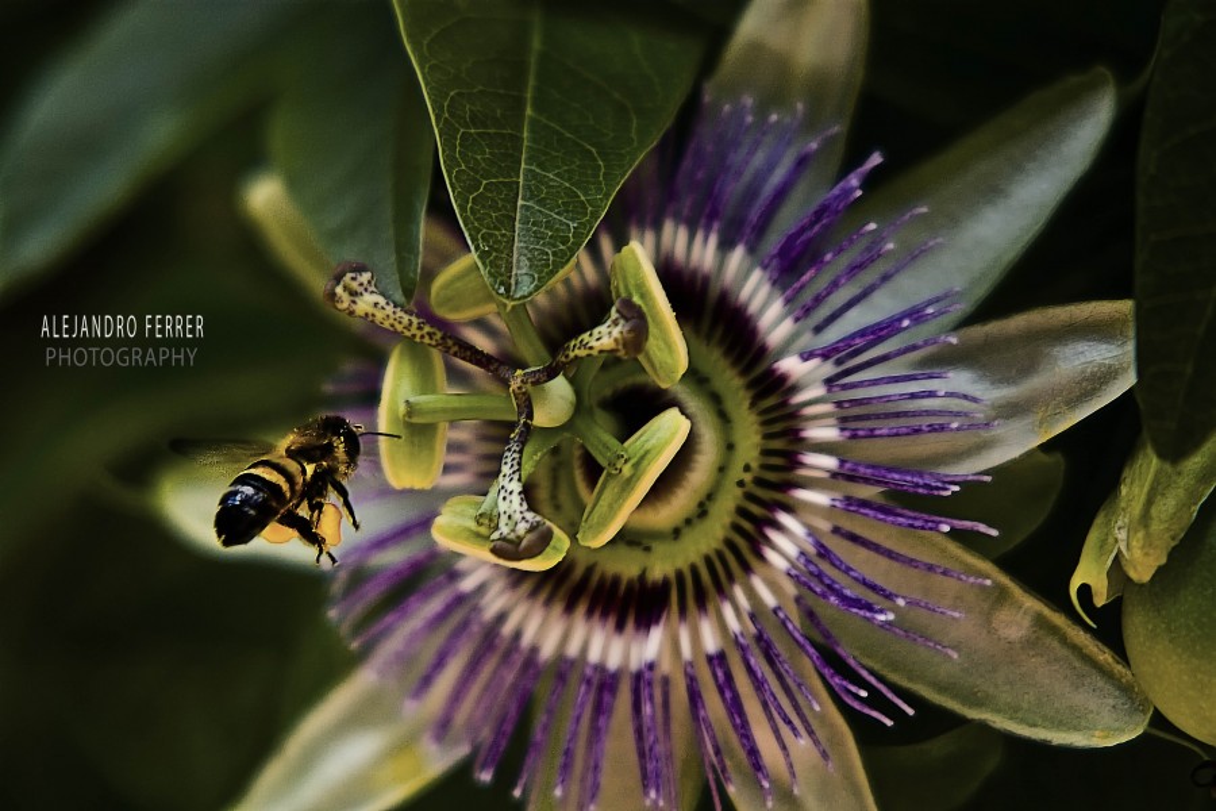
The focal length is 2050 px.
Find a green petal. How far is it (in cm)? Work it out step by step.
Position in the image: (992, 649)
Opposite edges: (838, 549), (1141, 730)
Span in pixels = √((1141 - 838)² + (730 - 549)²) = 353 px
Actual span ≈ 2.3 cm
Distance from the camera = focal length × actual span / span in pixels = 2050 × 2.3 / 353 = 13.4 cm
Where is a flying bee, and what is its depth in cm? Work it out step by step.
Position in the image: (285, 480)
Opposite edges: (220, 499), (399, 437)
Span in pixels = √((399 - 220)² + (499 - 437)²) = 189 px
Actual span ≈ 1.3 cm
Distance from the camera = focal length × actual span / span in pixels = 2050 × 1.3 / 189 = 14.1 cm
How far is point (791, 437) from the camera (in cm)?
14.8
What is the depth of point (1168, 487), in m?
0.127
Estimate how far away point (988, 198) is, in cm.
14.3
